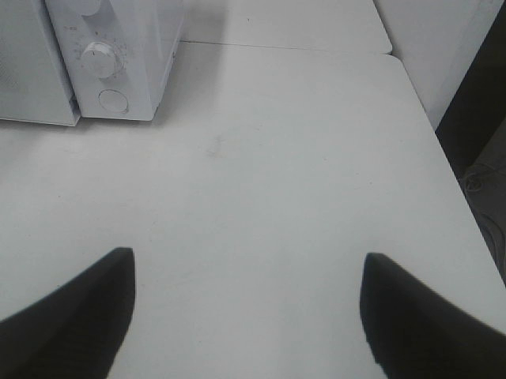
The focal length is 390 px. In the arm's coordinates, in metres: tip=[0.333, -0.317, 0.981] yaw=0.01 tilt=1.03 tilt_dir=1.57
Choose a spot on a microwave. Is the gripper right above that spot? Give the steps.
Microwave: pixel (80, 58)
Spot straight below the gripper: below the image
Offset right in the image ≈ -0.188 m
Offset up in the image ≈ 0.342 m
Image right, in the arm's axes = (cos(yaw), sin(yaw)) = (cos(0.01), sin(0.01)) = (1.000, 0.010)
Image up, in the arm's axes = (-sin(yaw), cos(yaw)) = (-0.010, 1.000)
Move = offset right * image right + offset up * image up = -0.188 * (1.000, 0.010) + 0.342 * (-0.010, 1.000) = (-0.191, 0.340) m
Target = tip + move = (0.333, -0.317) + (-0.191, 0.340) = (0.142, 0.023) m
Distance to move = sqrt((-0.191)^2 + 0.340^2) = 0.390 m
Lined up (within 0.02 m)? 0.390 >= 0.02, so no
